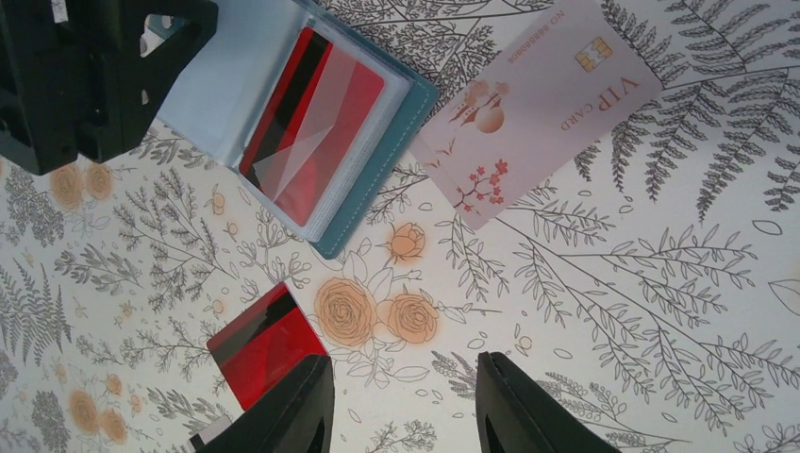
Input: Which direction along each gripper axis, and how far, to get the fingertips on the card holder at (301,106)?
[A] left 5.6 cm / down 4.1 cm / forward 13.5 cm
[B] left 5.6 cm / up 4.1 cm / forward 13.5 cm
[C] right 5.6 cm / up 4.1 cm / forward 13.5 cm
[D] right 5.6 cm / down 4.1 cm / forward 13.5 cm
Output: [B]
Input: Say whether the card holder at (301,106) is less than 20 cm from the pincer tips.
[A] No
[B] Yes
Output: [B]
